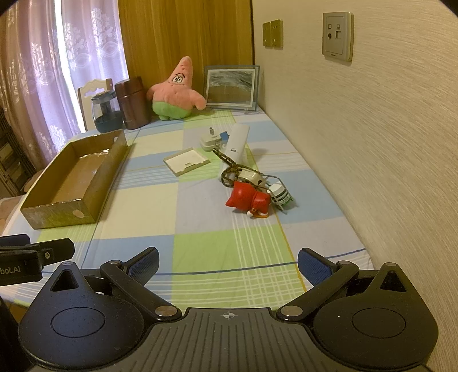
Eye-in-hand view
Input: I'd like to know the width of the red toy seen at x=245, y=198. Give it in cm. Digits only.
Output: 3.9
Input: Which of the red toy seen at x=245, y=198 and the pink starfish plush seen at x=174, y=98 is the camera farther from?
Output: pink starfish plush
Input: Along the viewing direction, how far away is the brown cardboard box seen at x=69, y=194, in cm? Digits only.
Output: 44.1
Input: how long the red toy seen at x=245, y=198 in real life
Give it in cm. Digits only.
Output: 6.4
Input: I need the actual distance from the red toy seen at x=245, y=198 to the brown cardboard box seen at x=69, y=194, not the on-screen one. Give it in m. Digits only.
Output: 0.447
